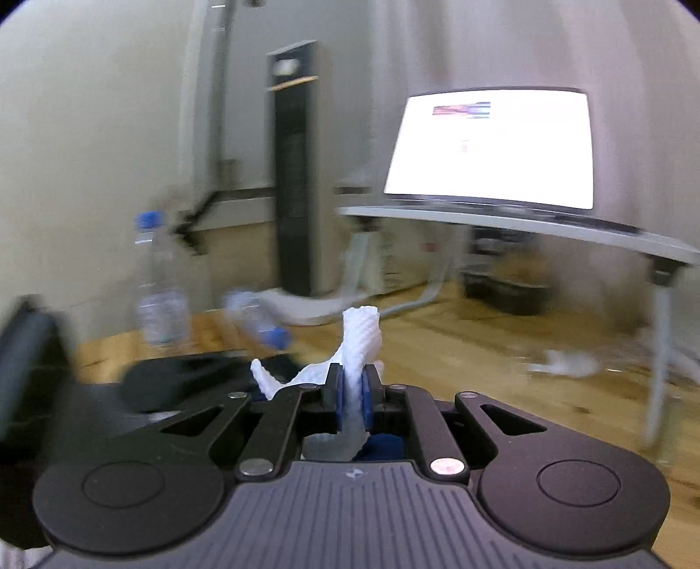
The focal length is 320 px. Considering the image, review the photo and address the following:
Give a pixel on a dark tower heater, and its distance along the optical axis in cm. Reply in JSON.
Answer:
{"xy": [295, 175], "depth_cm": 58.4}

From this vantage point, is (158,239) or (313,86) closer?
(158,239)

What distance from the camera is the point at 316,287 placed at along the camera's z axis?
63.1 cm

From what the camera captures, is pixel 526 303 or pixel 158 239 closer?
pixel 158 239

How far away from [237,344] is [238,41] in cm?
70.0

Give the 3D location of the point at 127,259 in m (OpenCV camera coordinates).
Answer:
(-0.481, -0.077, 0.573)

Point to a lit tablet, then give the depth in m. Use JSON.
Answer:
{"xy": [495, 149], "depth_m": 0.314}

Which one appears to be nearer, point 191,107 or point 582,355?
point 582,355

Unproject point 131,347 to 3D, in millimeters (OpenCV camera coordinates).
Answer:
(-388, 91, 473)

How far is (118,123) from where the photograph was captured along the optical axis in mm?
484

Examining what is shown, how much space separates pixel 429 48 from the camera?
0.643 metres

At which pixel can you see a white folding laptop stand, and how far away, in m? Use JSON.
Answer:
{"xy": [547, 223], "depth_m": 0.246}

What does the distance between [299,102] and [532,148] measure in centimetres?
43.2

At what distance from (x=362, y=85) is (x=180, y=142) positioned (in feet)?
1.726

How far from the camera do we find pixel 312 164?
0.561 meters

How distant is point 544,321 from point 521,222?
391 millimetres

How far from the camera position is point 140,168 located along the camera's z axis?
21.49 inches

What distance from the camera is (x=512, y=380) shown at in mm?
380

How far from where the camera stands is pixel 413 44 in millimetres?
657

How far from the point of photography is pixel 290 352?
48.2cm

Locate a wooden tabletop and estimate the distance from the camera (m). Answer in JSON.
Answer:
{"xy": [460, 346], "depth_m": 0.486}
